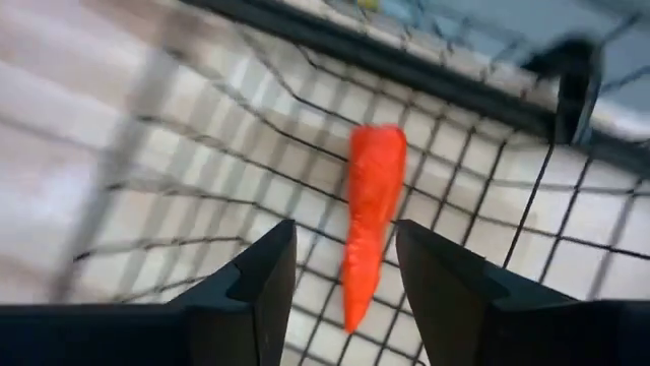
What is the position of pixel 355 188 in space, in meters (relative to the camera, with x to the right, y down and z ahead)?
(0.022, 0.005, 0.220)

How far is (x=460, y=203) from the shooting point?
25.2 cm

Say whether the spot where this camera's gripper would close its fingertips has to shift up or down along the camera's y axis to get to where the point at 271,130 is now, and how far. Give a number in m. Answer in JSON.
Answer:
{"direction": "up", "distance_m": 0.057}

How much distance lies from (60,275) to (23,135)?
0.113 meters

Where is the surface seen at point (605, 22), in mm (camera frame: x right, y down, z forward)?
(216, -121, 249)

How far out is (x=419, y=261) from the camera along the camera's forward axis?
93mm

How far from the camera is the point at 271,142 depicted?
25.5cm

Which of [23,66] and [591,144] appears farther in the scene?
[23,66]

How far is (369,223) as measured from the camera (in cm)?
22.1

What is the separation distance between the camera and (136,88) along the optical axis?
258mm

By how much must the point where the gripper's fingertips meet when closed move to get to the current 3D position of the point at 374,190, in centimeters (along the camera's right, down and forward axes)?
(2.3, -1.2, 10.9)

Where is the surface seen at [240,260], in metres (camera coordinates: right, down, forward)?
(-0.019, 0.018, 0.075)

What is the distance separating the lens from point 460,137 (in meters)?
0.255

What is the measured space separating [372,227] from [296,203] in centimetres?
6.3

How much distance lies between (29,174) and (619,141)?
445mm

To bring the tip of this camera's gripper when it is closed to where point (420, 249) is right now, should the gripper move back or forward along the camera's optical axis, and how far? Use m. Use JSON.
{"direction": "back", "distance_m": 0.018}

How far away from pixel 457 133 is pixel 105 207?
0.279 metres

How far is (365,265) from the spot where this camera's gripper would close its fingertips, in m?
0.123

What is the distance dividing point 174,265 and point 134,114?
0.122 m

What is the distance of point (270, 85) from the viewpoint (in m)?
0.257

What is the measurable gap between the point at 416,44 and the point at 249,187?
0.545 ft

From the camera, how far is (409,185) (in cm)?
25.2

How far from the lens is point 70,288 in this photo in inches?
9.78
